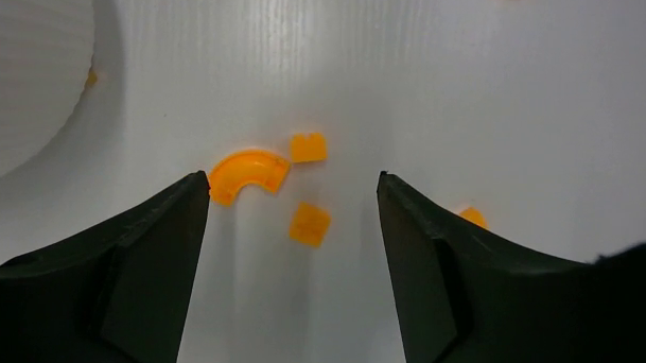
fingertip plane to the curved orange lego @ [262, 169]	3 centimetres.
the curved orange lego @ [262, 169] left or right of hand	Left.
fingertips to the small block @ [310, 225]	5 centimetres.
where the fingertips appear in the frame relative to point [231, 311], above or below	Above.
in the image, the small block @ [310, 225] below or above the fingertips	Below.
